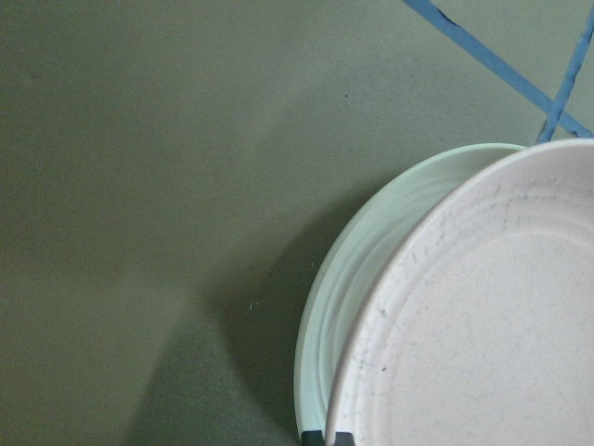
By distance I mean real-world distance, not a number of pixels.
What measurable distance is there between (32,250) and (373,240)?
0.499 ft

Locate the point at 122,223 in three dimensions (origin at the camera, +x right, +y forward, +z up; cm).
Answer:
(-7.8, 19.2, 0.1)

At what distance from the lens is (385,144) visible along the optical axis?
23.2cm

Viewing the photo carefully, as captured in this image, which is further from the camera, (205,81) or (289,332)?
(289,332)

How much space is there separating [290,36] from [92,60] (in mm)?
91

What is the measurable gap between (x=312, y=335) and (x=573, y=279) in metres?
0.13

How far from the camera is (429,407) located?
18.8cm

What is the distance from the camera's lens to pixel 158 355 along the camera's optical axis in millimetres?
201

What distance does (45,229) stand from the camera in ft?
0.60

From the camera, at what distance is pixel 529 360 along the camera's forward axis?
20.6 cm

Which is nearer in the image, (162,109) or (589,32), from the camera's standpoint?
(162,109)

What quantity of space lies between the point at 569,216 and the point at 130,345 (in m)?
0.22

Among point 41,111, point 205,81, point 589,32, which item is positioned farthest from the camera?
point 589,32

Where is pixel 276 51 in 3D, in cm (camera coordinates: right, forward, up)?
(-1.0, 20.9, 8.4)

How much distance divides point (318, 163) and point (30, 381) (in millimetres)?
164

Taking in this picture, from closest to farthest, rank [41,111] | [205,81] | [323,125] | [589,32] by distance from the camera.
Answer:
[41,111] < [205,81] < [323,125] < [589,32]

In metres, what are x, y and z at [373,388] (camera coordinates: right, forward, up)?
(0.031, 0.177, -0.067)

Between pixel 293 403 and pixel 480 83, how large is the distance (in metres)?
0.21

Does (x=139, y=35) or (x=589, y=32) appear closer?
(x=139, y=35)

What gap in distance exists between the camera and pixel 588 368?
216mm

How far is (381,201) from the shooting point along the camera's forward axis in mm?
205

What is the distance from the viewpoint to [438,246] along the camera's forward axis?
0.18m

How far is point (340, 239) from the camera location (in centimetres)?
20.7
